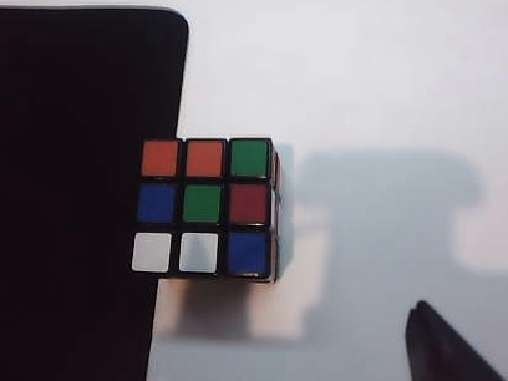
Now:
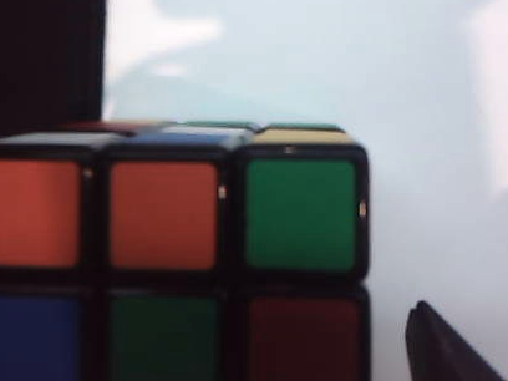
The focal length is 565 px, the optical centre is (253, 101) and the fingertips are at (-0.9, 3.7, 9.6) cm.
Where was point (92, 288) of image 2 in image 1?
[179, 184]
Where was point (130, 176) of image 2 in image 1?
[194, 145]
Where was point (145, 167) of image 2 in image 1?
[199, 142]
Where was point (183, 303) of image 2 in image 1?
[209, 187]
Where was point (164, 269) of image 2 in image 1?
[203, 176]
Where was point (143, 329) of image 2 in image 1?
[195, 197]
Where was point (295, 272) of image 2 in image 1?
[247, 177]
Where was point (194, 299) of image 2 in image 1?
[212, 186]
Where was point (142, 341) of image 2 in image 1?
[194, 201]
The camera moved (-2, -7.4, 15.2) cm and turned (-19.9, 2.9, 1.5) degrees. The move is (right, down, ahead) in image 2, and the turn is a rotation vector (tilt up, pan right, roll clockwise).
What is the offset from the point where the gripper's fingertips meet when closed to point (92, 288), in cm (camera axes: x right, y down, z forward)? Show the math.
Same point in image 1: (179, 184)
Lens distortion: small
Corrected for the turn = (179, 184) rotated by (19.9, -2.9, -1.5) degrees = (148, -12)
Disparity in y = -12 − 288 = -300 px
Pixels from centre = -12 − 101 = -113 px
Depth = (focal length × move down − pixels from centre × move ahead) ÷ disparity = (565 × (-7.4) − (-113) × 15.2) ÷ (-300) = (-4181 − (-1717.6)) ÷ (-300) = -2463.4 ÷ (-300) = 8.2 cm
Right of the camera = (x − centre x) × depth ÷ focal length = (92 − 253) × 8.2 ÷ 565 = -2.3 cm
Down from the camera = (y − centre y) × depth ÷ focal length = (288 − 101) × 8.2 ÷ 565 = 2.7 cm
From the fingertips = (right, down, depth) − fingertips = (-2.3, 2.7, 8.2) − (-0.9, 3.7, 9.6) = (-1.4, -1.0, -1.4) cm
Between the fingers? maybe
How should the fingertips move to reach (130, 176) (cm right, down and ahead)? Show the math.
Same point in image 1: (194, 145)
Lens distortion: small
Corrected for the turn = (194, 145) rotated by (19.9, -2.9, -1.5) degrees = (161, -53)
Disparity in y = -53 − 176 = -229 px
Pixels from centre = -53 − 101 = -154 px
Depth = (focal length × move down − pixels from centre × move ahead) ÷ disparity = (565 × (-7.4) − (-154) × 15.2) ÷ (-229) = (-4181 − (-2340.8)) ÷ (-229) = -1840.2 ÷ (-229) = 8.0 cm
Right of the camera = (x − centre x) × depth ÷ focal length = (130 − 253) × 8.0 ÷ 565 = -1.7 cm
Down from the camera = (y − centre y) × depth ÷ focal length = (176 − 101) × 8.0 ÷ 565 = 1.1 cm
From the fingertips = (right, down, depth) − fingertips = (-1.7, 1.1, 8.0) − (-0.9, 3.7, 9.6) = (-0.8, -2.6, -1.6) cm
Between the fingers? no
